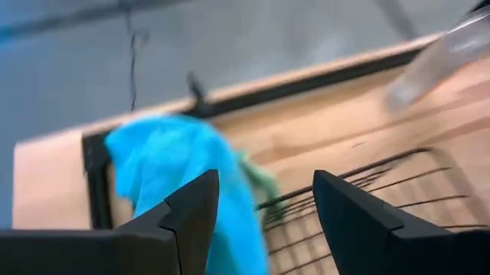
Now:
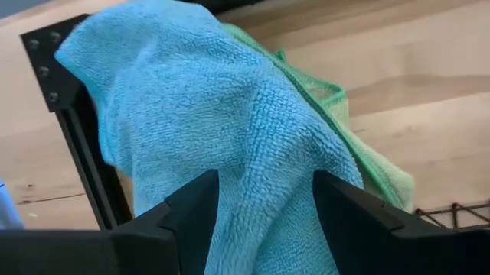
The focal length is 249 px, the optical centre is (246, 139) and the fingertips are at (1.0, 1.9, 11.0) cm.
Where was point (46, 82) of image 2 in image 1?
[89, 157]
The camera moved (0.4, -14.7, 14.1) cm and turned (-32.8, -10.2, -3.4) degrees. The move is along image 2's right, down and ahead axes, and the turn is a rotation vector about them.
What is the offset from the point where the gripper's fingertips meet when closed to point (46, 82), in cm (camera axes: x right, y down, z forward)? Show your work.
Match in image 1: (89, 157)
Lens distortion: small
Without the rotation = (89, 157) rotated by (32.8, 10.2, 3.4) degrees = (133, -1)
Shift in x = 133 - 46 = 87 px
Pixels from centre = 133 - 246 = -113 px
Depth = (focal length * move right - pixels from centre * move ahead) / shift = (249 * 0.4 - (-113) * 14.1) / 87 = (99.6 - (-1593.3)) / 87 = 1692.9 / 87 = 19.5 cm
Right of the camera ~ -16.0 cm
Down from the camera ~ -4.6 cm
Offset = (right, down, depth) - fingertips = (-16.0, -4.6, 19.5) - (1.0, 1.9, 11.0) = (-17.0, -6.5, 8.5) cm
Between the fingers? no
